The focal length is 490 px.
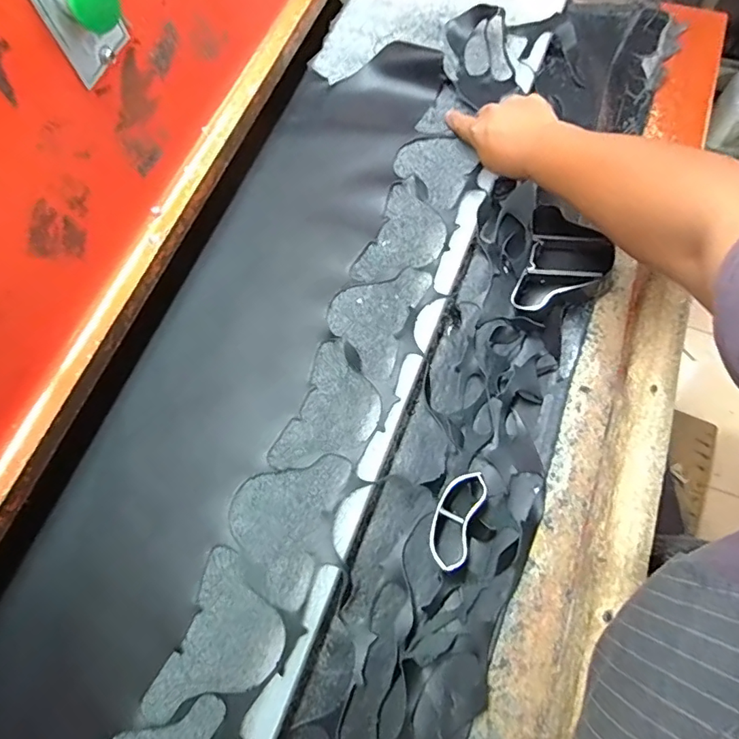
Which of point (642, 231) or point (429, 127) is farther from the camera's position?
point (429, 127)

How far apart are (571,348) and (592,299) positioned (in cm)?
6.1

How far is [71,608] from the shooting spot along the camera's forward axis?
43.4cm

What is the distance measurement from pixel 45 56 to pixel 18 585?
1.376ft

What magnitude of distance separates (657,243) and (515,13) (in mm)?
474

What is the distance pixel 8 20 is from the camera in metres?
0.30

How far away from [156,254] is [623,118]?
0.57 m

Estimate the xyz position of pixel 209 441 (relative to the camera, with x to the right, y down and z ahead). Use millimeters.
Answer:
(-148, 67, 459)

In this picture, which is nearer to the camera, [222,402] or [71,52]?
[71,52]

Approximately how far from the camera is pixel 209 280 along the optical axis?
515mm

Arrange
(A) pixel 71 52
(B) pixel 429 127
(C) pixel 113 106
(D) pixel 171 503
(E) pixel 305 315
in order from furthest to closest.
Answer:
(B) pixel 429 127
(E) pixel 305 315
(D) pixel 171 503
(C) pixel 113 106
(A) pixel 71 52

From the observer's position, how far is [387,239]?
544 millimetres

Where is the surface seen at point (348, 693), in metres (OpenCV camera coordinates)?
(-0.018, 0.269, 0.410)

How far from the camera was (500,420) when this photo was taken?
489 millimetres

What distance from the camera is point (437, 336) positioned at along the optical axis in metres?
0.54

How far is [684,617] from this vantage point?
246 mm

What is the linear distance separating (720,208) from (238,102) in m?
0.46

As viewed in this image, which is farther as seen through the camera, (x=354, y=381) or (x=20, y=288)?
(x=354, y=381)

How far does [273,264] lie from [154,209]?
0.401 ft

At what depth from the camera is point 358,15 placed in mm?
680

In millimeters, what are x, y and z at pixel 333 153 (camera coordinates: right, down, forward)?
(-42, -252, 576)

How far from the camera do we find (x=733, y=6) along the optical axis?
1.67 m

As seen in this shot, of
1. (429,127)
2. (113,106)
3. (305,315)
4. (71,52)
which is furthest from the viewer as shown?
(429,127)
